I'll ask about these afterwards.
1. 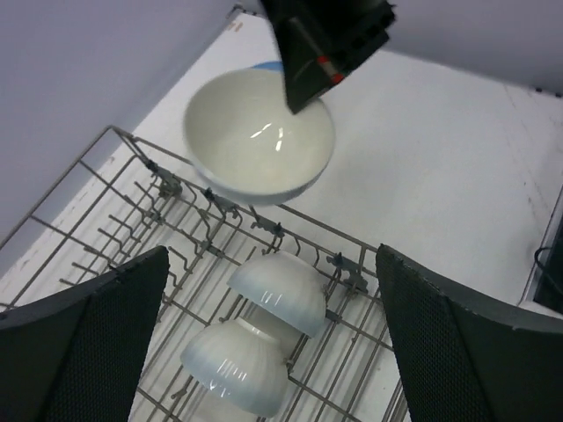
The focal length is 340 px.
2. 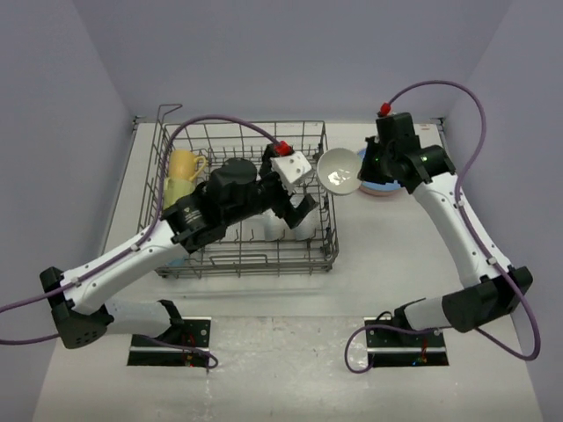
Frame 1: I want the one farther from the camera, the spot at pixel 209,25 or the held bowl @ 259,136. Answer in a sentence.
Of the pair the spot at pixel 209,25 and the held bowl @ 259,136, the one farther out is the spot at pixel 209,25.
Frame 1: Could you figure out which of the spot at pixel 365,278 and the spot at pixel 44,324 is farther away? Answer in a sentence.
Ranking the spot at pixel 365,278 and the spot at pixel 44,324 by depth, the farther comes out as the spot at pixel 365,278.
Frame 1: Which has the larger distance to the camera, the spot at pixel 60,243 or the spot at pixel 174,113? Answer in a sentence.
Looking at the spot at pixel 60,243 and the spot at pixel 174,113, the one further back is the spot at pixel 174,113.
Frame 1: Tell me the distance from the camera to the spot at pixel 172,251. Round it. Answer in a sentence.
From the lens, the spot at pixel 172,251 is about 0.53 m away.
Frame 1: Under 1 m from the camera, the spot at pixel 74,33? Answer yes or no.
yes
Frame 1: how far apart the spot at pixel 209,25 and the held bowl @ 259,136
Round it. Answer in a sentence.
The held bowl @ 259,136 lies at a distance from the spot at pixel 209,25 of about 0.60 m.
